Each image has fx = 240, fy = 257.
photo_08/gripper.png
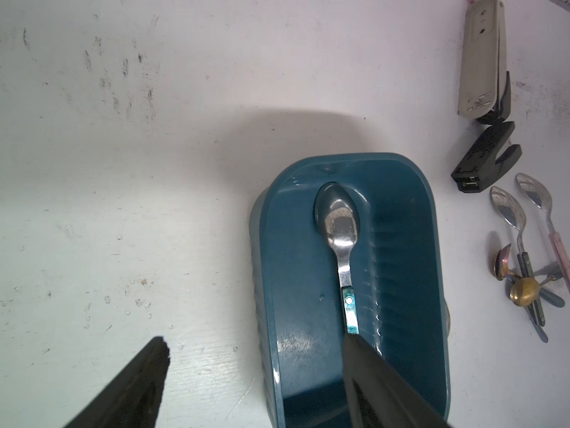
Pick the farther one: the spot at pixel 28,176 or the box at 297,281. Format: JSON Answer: {"estimate": "box at 297,281"}
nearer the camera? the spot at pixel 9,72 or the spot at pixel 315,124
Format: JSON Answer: {"estimate": "spot at pixel 9,72"}
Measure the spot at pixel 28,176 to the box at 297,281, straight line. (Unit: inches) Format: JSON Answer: {"estimate_in": 9.0}
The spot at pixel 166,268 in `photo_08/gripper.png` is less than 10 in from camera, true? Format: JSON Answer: {"estimate": true}
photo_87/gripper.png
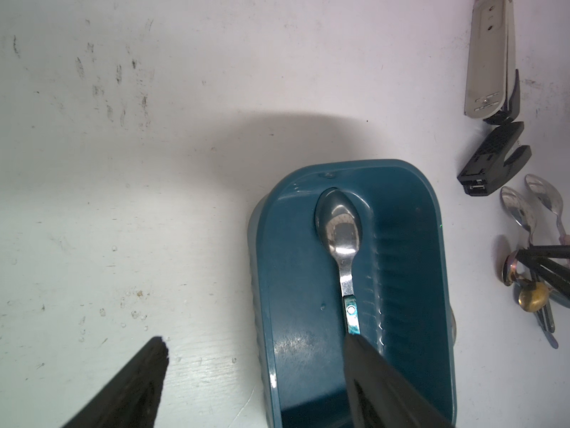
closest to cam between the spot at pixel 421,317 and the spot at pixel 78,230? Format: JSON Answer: {"estimate": "spot at pixel 78,230"}
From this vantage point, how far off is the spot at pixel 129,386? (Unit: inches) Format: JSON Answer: {"estimate_in": 2.6}
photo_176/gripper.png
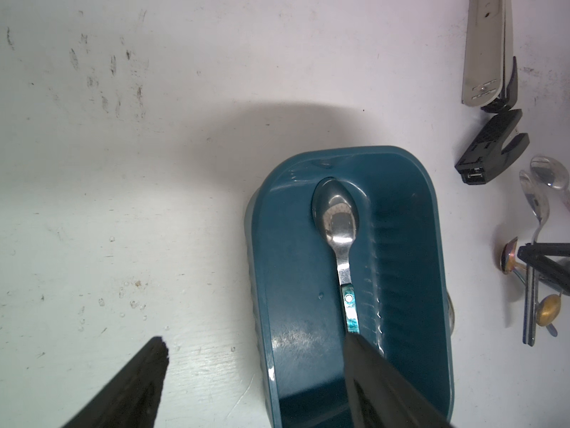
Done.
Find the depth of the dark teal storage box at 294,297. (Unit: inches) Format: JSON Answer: {"estimate_in": 9.2}
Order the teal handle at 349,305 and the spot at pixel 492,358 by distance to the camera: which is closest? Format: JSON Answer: {"estimate": "teal handle at 349,305"}
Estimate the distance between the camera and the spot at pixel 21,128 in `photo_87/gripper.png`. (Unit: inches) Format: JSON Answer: {"estimate_in": 5.7}
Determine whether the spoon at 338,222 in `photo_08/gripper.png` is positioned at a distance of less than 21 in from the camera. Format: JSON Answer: {"estimate": true}
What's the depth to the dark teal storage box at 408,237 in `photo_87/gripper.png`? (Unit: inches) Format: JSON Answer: {"estimate_in": 9.4}
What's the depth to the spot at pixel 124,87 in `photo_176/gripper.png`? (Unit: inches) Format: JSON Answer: {"estimate_in": 6.8}
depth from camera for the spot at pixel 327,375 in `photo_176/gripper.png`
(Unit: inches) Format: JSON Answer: {"estimate_in": 9.8}
